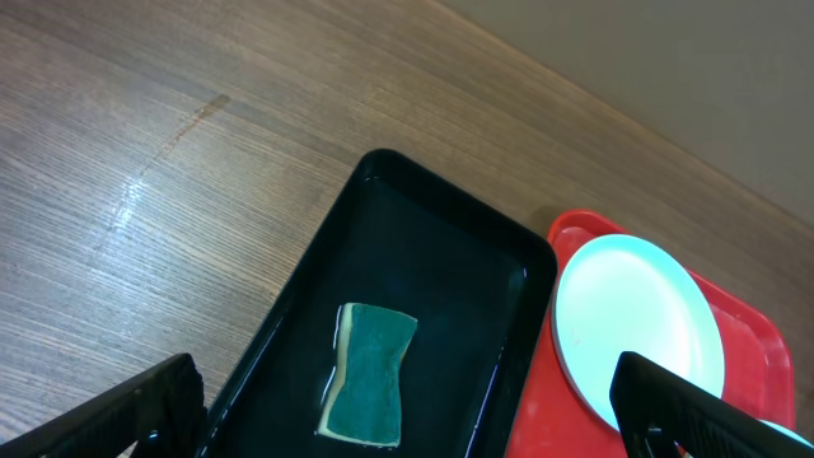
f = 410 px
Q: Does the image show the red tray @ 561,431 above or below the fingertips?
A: below
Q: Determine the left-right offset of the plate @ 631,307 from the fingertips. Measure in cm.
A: 21.8 cm to the right
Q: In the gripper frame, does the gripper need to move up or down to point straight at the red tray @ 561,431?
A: down
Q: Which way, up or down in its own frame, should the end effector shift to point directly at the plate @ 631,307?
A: down
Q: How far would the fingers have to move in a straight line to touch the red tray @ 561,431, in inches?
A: 12.0 in
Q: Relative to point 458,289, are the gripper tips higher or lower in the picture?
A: lower
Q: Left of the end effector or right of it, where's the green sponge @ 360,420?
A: left
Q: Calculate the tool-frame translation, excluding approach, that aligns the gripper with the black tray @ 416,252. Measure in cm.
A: 0.8 cm to the right, then 9.9 cm down
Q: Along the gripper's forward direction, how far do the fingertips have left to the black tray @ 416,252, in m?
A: 0.236 m
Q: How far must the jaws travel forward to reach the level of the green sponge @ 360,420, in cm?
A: 11.6 cm
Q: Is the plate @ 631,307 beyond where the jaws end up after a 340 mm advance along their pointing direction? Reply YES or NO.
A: NO
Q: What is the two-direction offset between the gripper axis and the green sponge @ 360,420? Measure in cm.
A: 3.0 cm to the left, then 15.8 cm down
